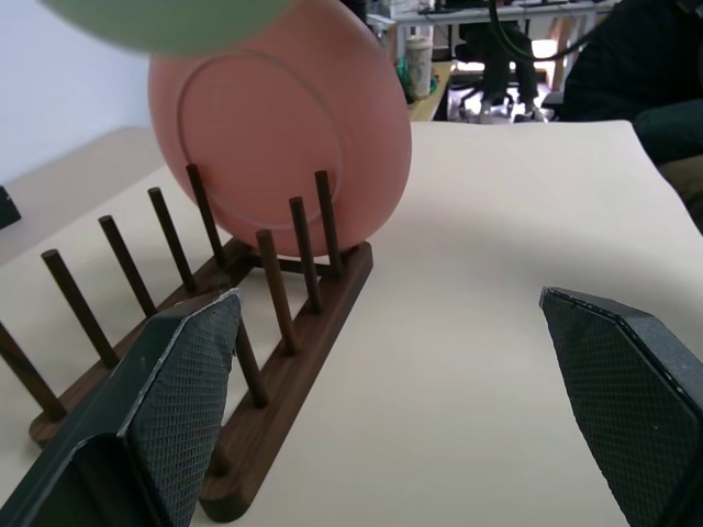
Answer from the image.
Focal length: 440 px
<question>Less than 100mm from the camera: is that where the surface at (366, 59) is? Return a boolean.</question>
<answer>False</answer>
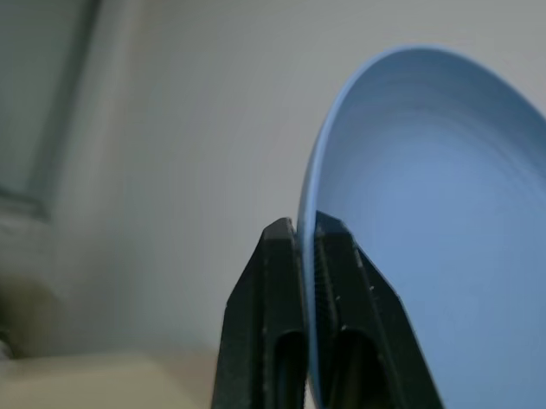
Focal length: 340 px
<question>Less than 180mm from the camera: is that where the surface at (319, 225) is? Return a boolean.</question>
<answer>True</answer>
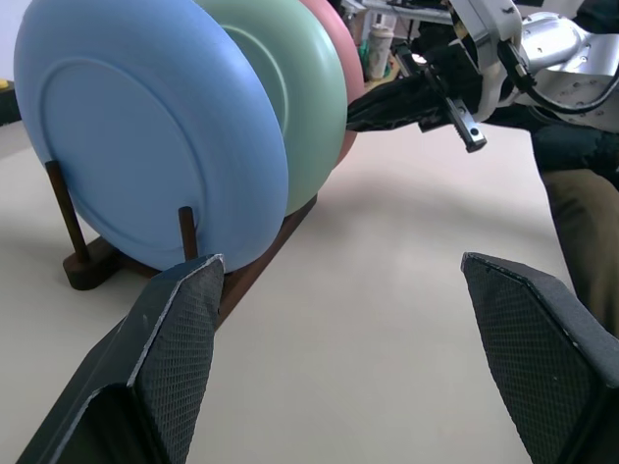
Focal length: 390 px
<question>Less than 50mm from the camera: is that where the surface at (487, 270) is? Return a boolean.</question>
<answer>False</answer>
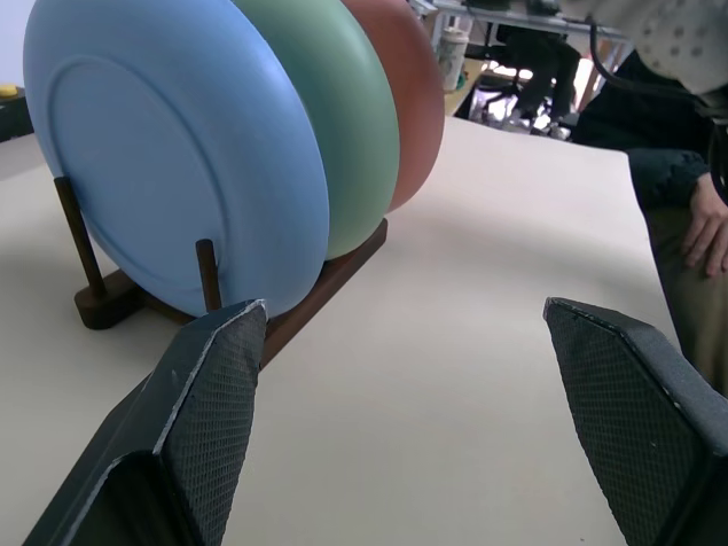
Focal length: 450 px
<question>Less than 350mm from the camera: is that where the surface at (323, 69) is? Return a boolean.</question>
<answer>True</answer>
